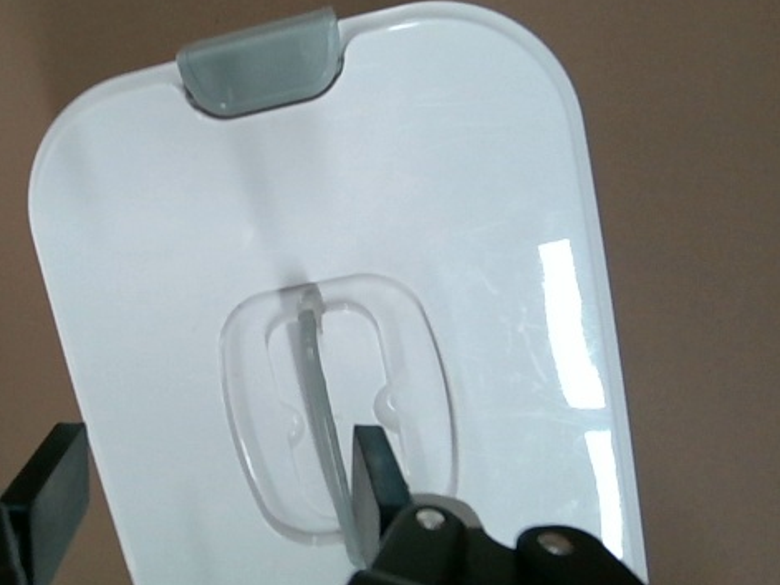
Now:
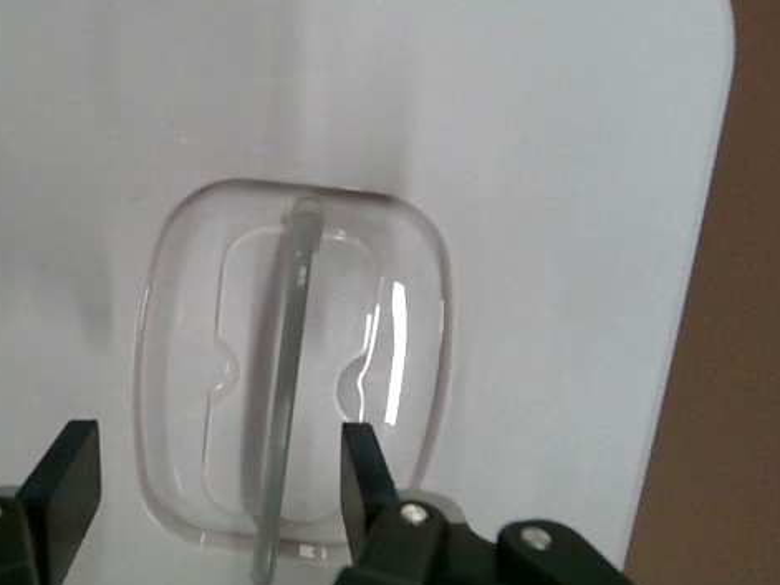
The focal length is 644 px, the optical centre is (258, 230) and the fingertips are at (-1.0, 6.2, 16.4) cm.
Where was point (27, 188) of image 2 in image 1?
[123, 339]
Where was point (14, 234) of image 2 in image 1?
[126, 370]
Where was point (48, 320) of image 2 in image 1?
[166, 418]
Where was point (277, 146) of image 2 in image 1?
[275, 265]
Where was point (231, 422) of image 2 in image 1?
[310, 455]
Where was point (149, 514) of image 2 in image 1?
[272, 529]
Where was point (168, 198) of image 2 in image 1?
[216, 320]
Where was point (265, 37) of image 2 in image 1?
[244, 197]
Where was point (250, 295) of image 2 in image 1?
[293, 367]
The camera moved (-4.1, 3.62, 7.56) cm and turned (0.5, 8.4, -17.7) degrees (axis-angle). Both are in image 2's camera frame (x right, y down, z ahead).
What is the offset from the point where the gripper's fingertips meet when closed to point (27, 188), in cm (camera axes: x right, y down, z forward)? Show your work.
Same point in image 1: (123, 339)
Lens distortion: small
With the camera's turn undone = (123, 339) rotated by (-0.5, -8.4, 17.7) degrees = (-8, 287)
Parallax in y = 287 - 188 = 99 px
Pixels from centre = 287 - 230 = 57 px
Depth = (focal length * move down - pixels from centre * move ahead) / parallax = (644 * 3.62 - 57 * 7.56) / 99 = (2331.28 - 430.92) / 99 = 1900.36 / 99 = 19.2 cm
Right of the camera = (x - centre x) * depth / focal length = (27 - 258) * 19.2 / 644 = -6.9 cm
Down from the camera = (y - centre y) * depth / focal length = (188 - 230) * 19.2 / 644 = -1.3 cm
From the fingertips = (right, down, depth) - fingertips = (-6.9, -1.3, 19.2) - (-1.0, 6.2, 16.4) = (-5.9, -7.5, 2.8) cm
Would the fingertips close on that exact spot? no
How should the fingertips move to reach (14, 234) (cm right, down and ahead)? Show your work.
Same point in image 1: (126, 370)
Lens distortion: small
With the camera's turn undone = (126, 370) rotated by (-0.5, -8.4, 17.7) degrees = (-15, 319)
Parallax in y = 319 - 234 = 85 px
Pixels from centre = 319 - 230 = 89 px
Depth = (focal length * move down - pixels from centre * move ahead) / parallax = (644 * 3.62 - 89 * 7.56) / 85 = (2331.28 - 672.84) / 85 = 1658.44 / 85 = 19.5 cm
Right of the camera = (x - centre x) * depth / focal length = (14 - 258) * 19.5 / 644 = -7.4 cm
Down from the camera = (y - centre y) * depth / focal length = (234 - 230) * 19.5 / 644 = 0.1 cm
From the fingertips = (right, down, depth) - fingertips = (-7.4, 0.1, 19.5) - (-1.0, 6.2, 16.4) = (-6.4, -6.1, 3.1) cm
Would the fingertips close on that exact spot? no
